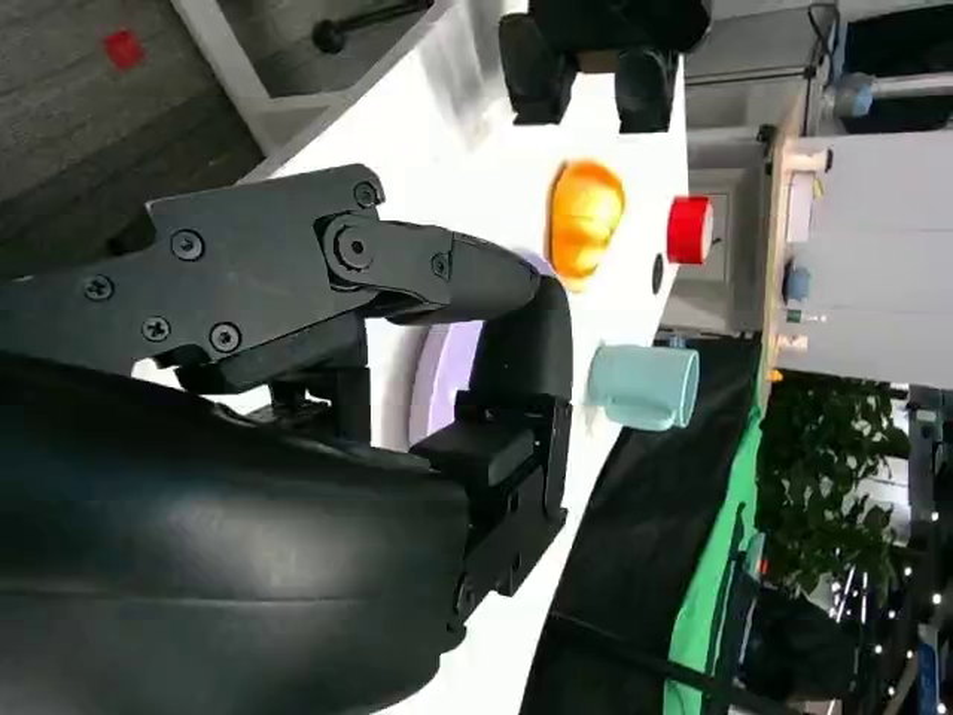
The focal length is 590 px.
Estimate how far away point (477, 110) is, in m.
0.344
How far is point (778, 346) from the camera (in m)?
2.356
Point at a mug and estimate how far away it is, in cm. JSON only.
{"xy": [646, 386], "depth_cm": 56.1}
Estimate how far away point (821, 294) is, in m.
2.309
